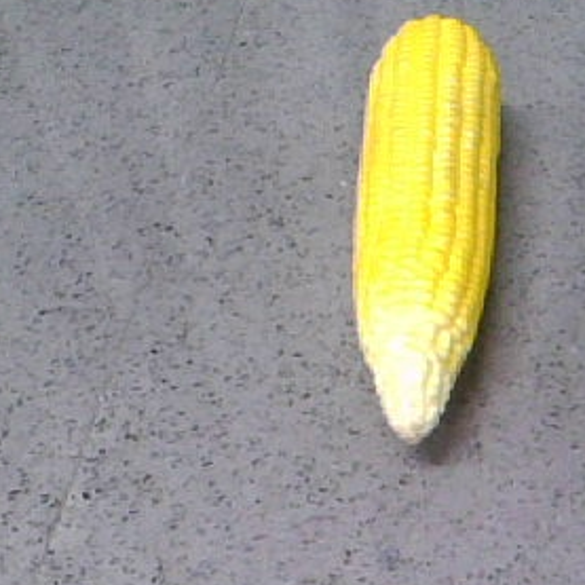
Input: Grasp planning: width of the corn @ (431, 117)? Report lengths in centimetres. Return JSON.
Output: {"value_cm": 4.5}
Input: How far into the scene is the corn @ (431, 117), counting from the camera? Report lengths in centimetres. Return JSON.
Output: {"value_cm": 35.5}
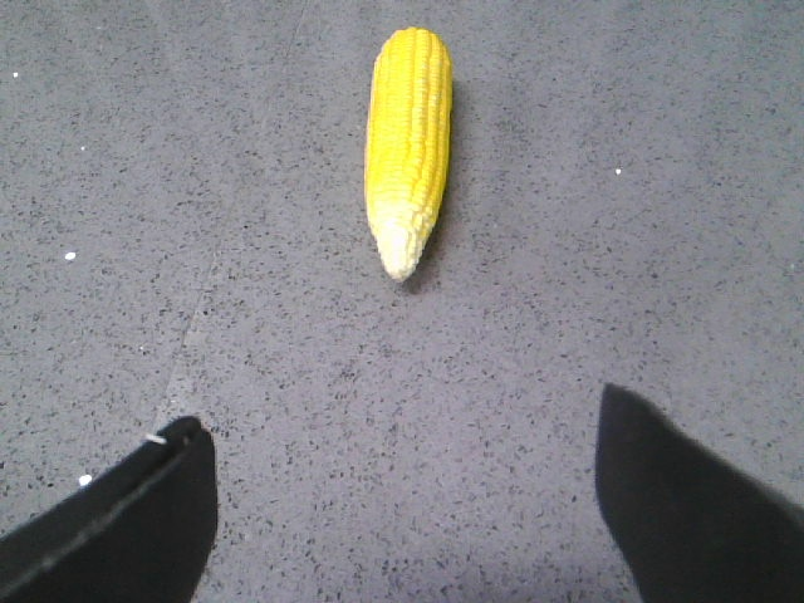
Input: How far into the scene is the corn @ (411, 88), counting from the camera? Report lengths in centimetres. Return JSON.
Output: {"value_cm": 35.4}
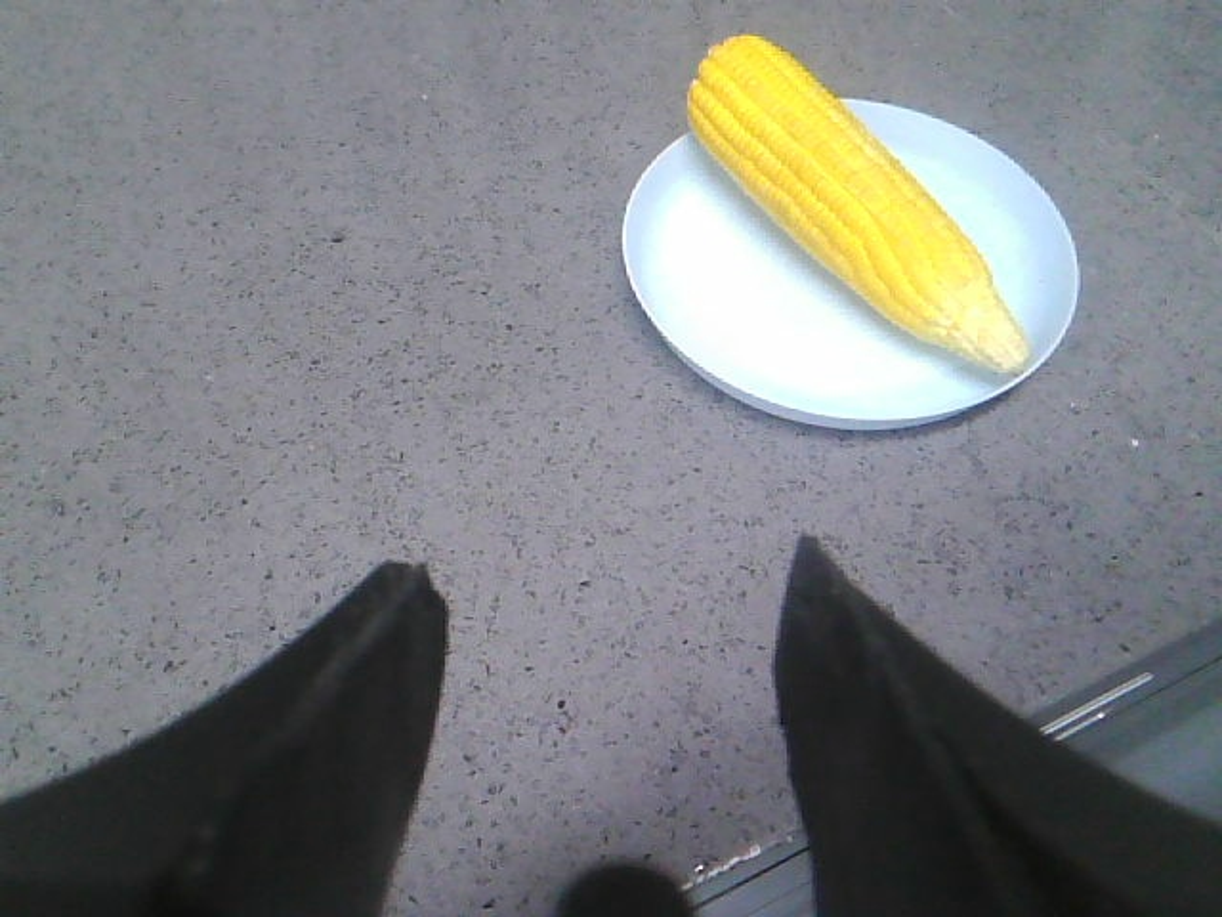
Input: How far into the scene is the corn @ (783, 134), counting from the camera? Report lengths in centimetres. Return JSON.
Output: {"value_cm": 37.4}
